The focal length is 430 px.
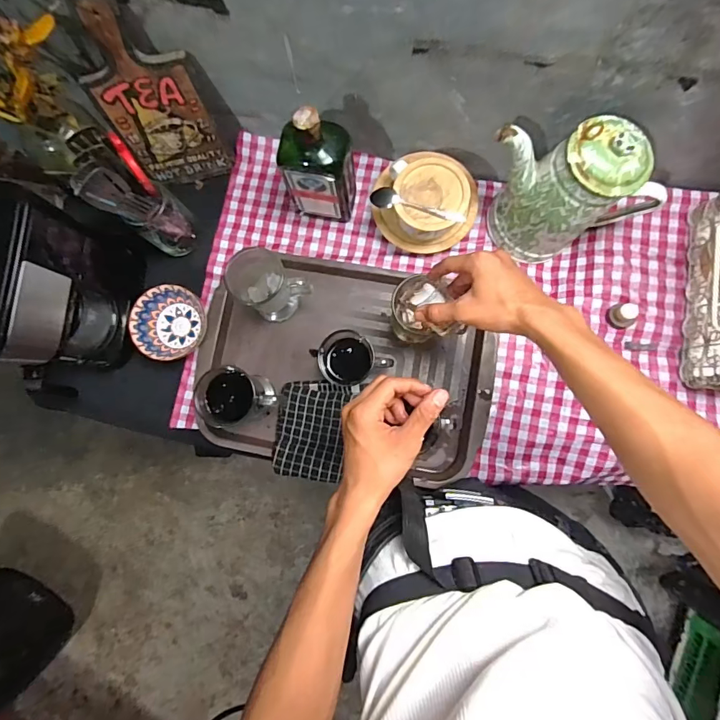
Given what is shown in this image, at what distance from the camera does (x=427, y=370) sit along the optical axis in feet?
2.154

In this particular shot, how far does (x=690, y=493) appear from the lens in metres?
0.312

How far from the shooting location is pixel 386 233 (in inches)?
25.24

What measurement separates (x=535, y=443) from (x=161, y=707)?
50.11 inches

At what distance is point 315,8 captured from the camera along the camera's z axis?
0.415m

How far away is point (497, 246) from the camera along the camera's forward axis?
2.157 feet

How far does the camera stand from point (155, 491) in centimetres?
129.5

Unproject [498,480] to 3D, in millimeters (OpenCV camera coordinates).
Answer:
(195, 170, 643)

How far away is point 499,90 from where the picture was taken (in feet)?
1.625

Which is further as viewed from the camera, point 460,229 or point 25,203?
point 460,229

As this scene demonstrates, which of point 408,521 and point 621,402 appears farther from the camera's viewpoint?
point 408,521

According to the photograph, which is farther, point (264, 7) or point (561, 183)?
point (561, 183)

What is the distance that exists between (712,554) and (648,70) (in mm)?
445

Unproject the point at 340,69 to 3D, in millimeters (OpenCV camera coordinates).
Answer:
(-24, -348, 495)

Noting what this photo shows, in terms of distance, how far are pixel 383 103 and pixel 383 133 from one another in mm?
65

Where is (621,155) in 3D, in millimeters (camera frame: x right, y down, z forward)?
(275, -218, 459)

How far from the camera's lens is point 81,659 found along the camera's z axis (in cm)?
119.8

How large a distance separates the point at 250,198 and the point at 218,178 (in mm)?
64

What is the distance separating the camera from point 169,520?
129.3cm

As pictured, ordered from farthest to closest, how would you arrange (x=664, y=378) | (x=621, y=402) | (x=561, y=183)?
(x=664, y=378) > (x=561, y=183) > (x=621, y=402)

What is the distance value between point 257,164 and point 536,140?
0.416 meters

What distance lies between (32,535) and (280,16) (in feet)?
4.942

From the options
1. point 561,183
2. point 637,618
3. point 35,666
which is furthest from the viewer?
point 35,666
